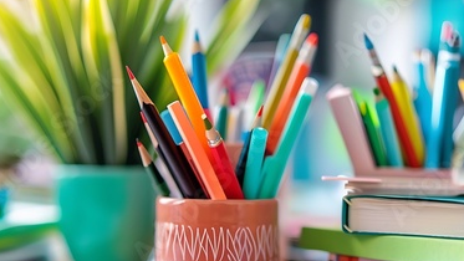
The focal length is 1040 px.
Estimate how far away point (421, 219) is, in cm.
66.7
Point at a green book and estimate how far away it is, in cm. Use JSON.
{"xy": [413, 247], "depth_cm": 66.6}
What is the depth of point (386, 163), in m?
0.77
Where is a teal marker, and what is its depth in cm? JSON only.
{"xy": [444, 101], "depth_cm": 74.9}
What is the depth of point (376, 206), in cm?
68.2
